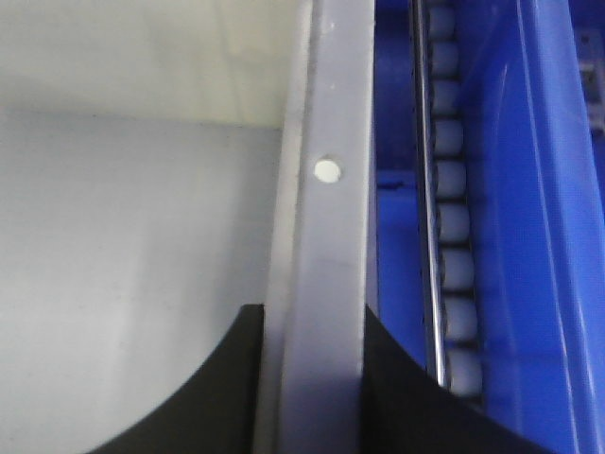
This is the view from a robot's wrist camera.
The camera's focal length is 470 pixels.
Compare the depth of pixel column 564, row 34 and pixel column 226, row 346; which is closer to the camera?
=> Pixel column 226, row 346
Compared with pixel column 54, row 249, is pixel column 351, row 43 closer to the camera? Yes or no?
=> Yes
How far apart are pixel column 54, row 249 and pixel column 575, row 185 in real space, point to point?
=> ~29 centimetres
